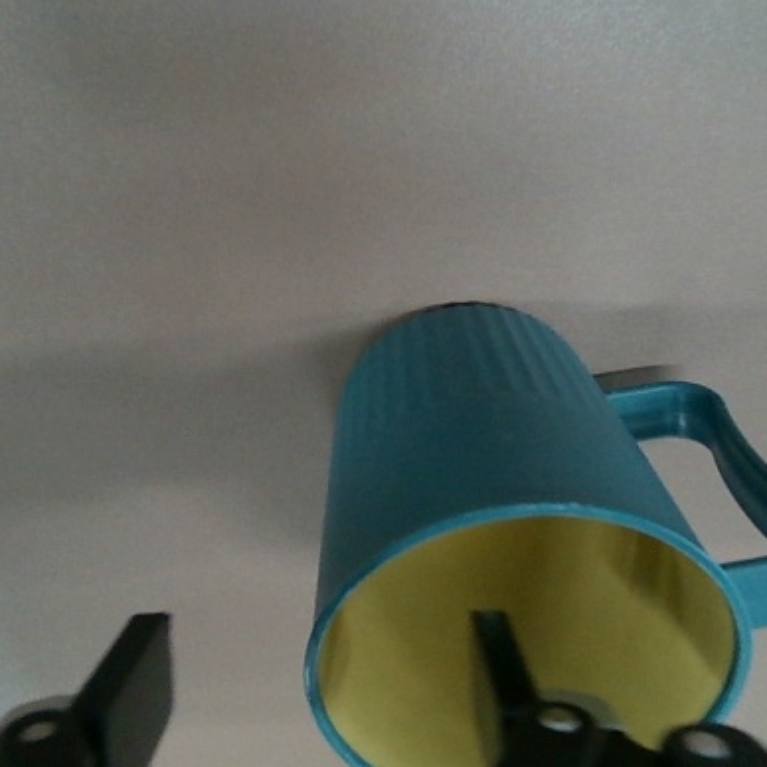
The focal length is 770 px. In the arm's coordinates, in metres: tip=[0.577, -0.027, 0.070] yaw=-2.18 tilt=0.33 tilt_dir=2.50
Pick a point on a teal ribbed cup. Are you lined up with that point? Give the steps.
Teal ribbed cup: at (497, 483)
Where the gripper would land: (320, 643)
Offset right in the image ≈ 0.033 m
Offset up in the image ≈ 0.050 m
Image right, in the arm's axes = (cos(yaw), sin(yaw)) = (cos(-2.18), sin(-2.18)) = (-0.572, -0.820)
Image up, in the arm's axes = (-sin(yaw), cos(yaw)) = (0.820, -0.572)
Move = offset right · image right + offset up · image up = 0.033 · (-0.572, -0.820) + 0.050 · (0.820, -0.572) = (0.022, -0.056) m
New position = tip + move = (0.577, -0.027) + (0.022, -0.056) = (0.599, -0.083) m
Distance to move = √(0.022² + (-0.056)²) = 0.060 m
Lined up (within 0.02 m)? 0.060 ≥ 0.02, so no
